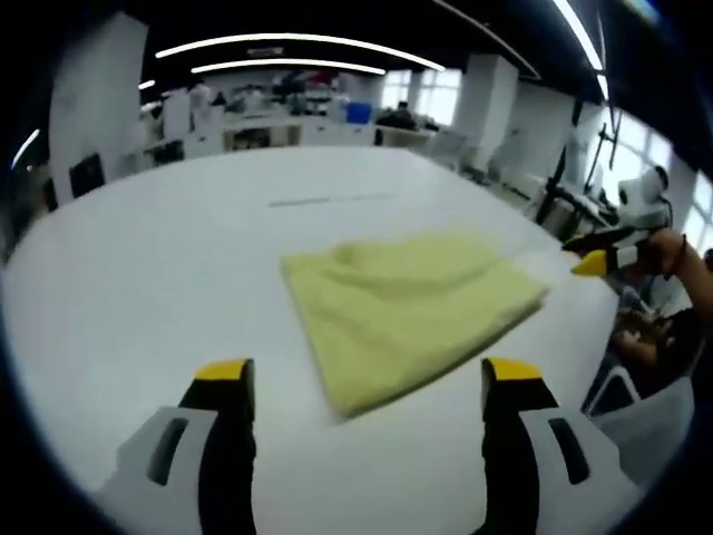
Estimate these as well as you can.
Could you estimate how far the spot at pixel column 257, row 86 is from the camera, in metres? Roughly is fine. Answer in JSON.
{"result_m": 4.16}
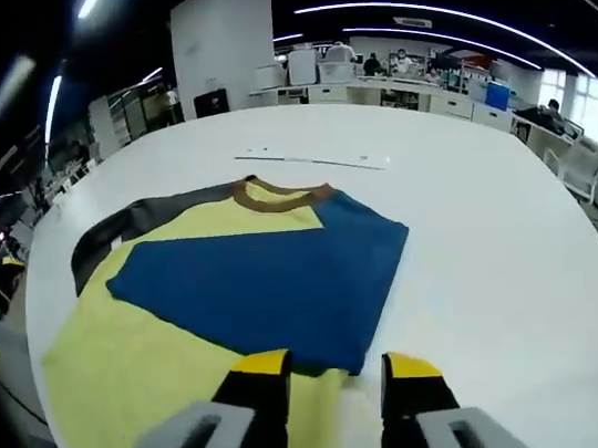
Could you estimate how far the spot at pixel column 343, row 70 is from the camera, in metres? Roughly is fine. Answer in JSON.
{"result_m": 1.85}
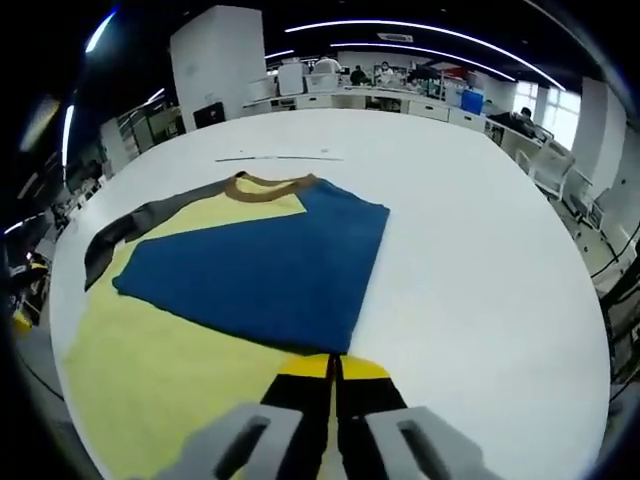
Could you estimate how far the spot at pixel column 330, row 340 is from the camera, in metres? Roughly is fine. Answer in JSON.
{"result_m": 0.12}
